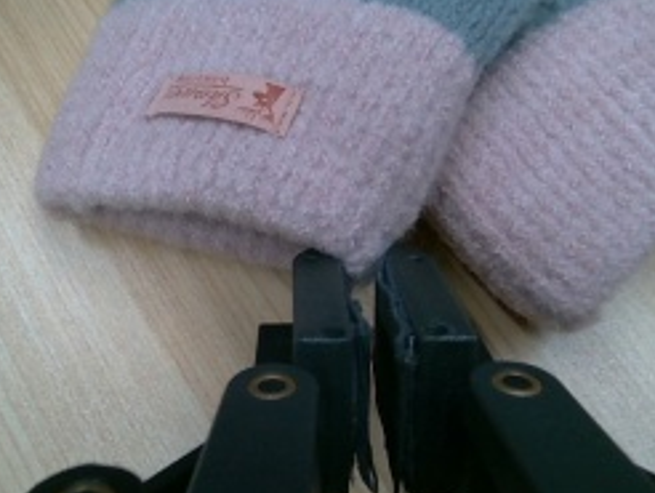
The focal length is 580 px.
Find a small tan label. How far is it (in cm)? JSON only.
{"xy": [248, 99], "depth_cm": 11.3}
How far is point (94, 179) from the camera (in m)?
0.116
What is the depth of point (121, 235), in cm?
12.5
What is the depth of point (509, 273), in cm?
11.0
